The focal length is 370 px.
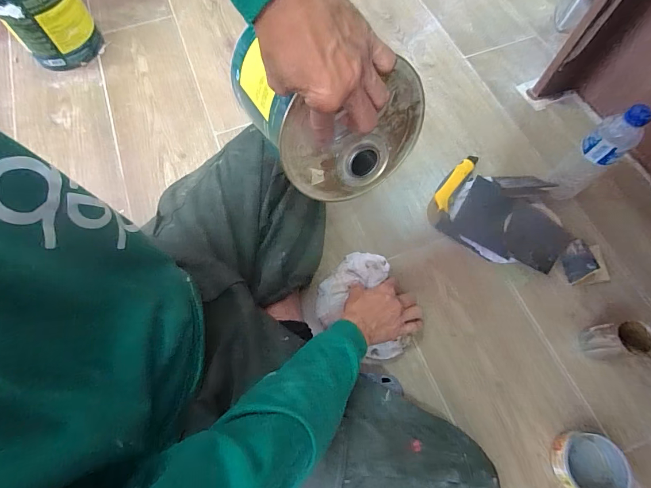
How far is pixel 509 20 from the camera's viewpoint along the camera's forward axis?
921 mm

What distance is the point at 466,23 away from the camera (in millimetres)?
916

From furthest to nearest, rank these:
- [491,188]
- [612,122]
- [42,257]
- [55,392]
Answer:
[491,188] → [612,122] → [42,257] → [55,392]

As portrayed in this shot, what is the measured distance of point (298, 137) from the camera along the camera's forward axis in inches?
14.00

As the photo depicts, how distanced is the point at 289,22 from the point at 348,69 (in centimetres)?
5.3

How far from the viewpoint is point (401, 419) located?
18.58 inches

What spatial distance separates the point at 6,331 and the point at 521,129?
35.40 inches

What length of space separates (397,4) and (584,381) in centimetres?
93.3

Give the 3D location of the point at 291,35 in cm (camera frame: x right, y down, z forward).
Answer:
(-2.3, -14.3, 24.7)

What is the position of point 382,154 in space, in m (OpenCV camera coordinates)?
(0.064, -0.103, 0.415)

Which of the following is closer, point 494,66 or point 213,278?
point 213,278

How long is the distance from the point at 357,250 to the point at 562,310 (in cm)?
36.1

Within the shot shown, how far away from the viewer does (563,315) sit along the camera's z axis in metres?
0.64

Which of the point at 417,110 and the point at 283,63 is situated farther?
the point at 417,110

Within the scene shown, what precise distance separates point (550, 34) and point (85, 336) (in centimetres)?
113.8

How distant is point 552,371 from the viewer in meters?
0.61

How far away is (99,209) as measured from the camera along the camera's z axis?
317 mm

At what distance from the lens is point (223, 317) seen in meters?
0.47

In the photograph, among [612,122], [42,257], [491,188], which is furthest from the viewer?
[491,188]

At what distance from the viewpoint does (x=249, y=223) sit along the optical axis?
0.59m

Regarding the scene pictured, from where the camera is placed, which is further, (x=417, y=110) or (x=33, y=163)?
(x=417, y=110)

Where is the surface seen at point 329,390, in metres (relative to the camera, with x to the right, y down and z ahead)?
(0.004, 0.154, 0.390)

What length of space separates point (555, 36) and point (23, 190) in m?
1.12
